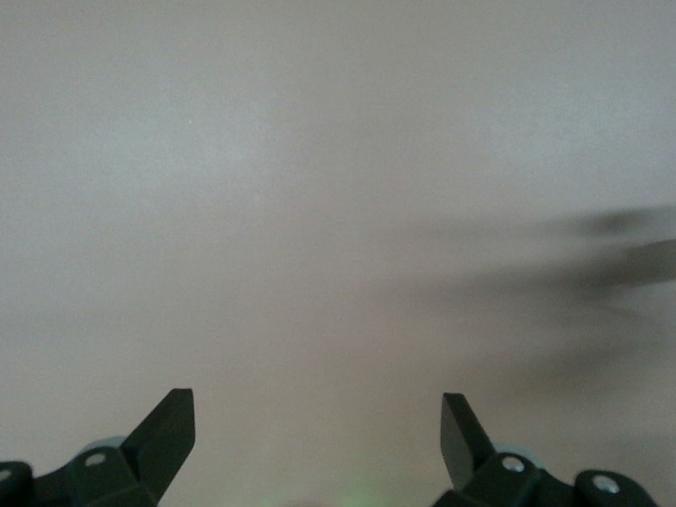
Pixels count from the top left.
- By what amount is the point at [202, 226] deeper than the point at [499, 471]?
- Approximately 50.8 cm.
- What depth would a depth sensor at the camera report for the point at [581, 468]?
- 66.8 cm from the camera.
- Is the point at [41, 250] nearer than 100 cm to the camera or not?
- yes
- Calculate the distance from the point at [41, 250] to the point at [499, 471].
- The distance is about 69.6 cm.
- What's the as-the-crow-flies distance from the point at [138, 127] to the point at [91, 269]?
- I'd say 21.7 cm.
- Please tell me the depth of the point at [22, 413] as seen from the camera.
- About 64.8 cm from the camera.
